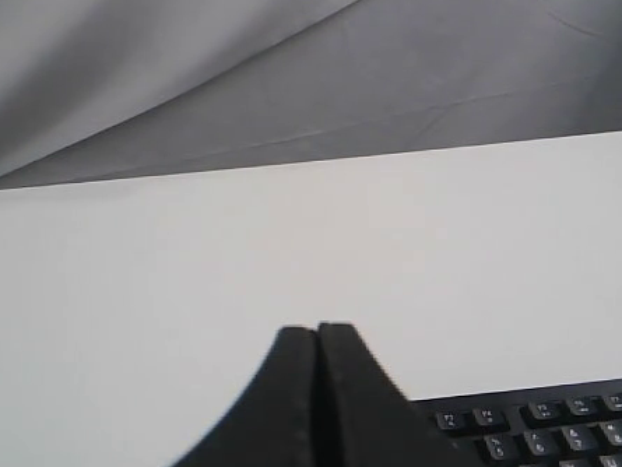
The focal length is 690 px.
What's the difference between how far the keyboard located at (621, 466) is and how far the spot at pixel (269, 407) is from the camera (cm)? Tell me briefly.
I'd say 23.3 cm.

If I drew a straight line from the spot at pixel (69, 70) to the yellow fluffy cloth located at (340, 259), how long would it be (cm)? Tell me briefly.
This image doesn't seem to have a yellow fluffy cloth in it.

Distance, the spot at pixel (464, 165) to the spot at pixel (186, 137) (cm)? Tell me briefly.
I get 48.6 cm.

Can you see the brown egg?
nope

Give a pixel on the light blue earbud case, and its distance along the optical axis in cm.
No light blue earbud case in view, so I can't say.

